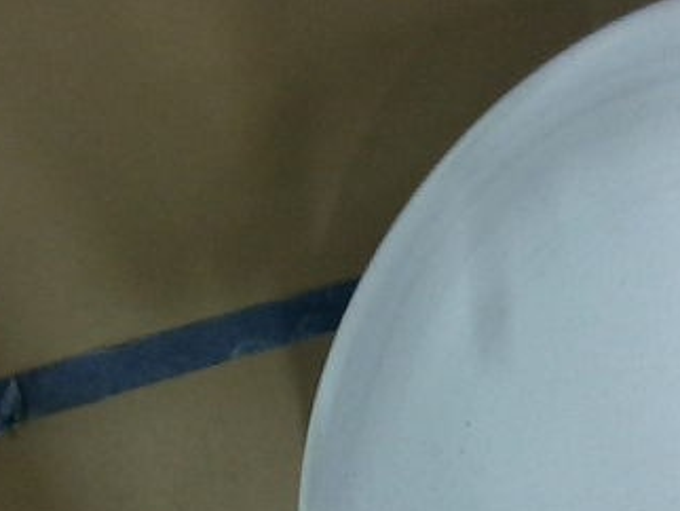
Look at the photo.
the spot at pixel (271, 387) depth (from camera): 8.1in
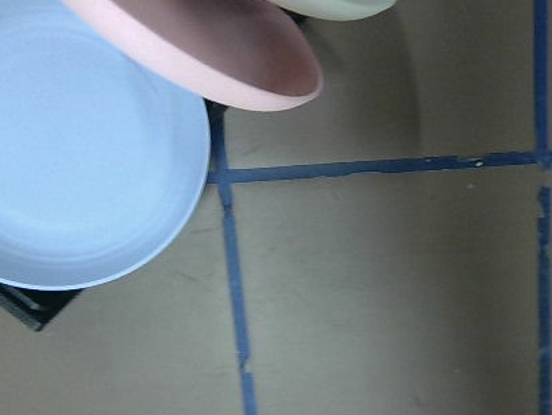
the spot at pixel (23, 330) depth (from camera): 19.3in
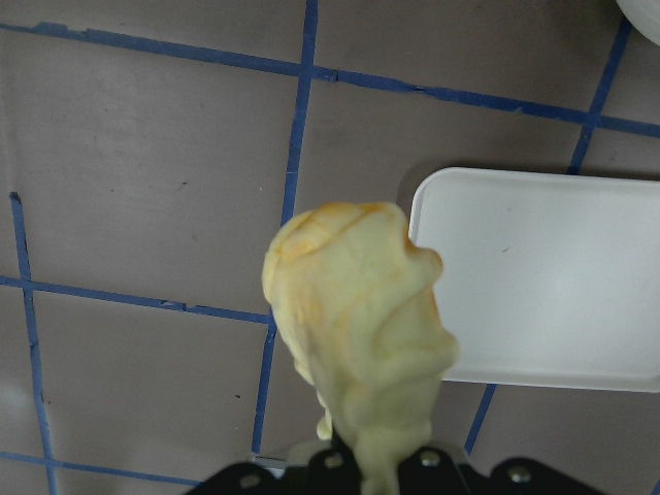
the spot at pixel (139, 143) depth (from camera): 16.0in
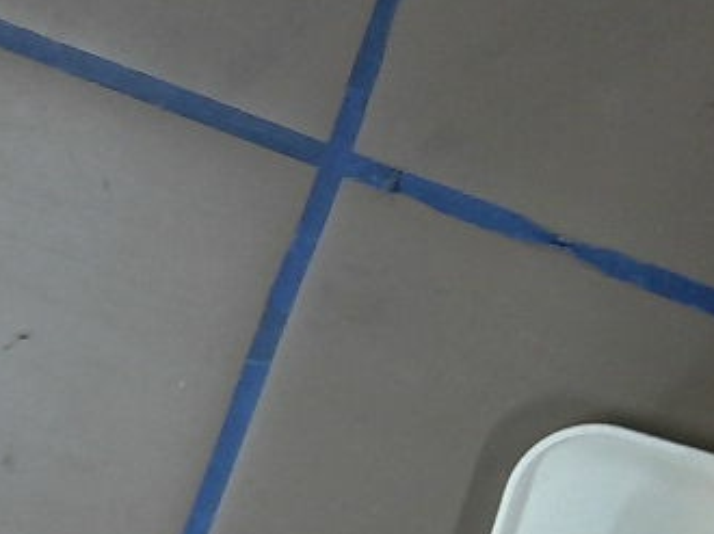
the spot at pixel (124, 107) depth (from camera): 15.3in
